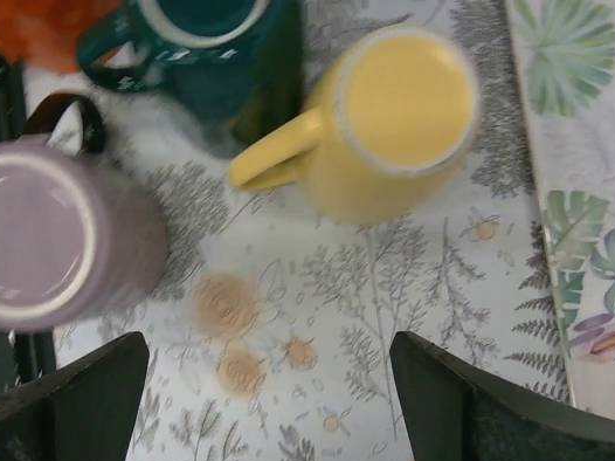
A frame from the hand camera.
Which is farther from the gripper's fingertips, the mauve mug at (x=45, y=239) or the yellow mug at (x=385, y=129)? mauve mug
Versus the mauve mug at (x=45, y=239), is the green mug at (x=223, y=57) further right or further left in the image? right
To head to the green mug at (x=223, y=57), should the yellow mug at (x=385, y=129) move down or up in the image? up
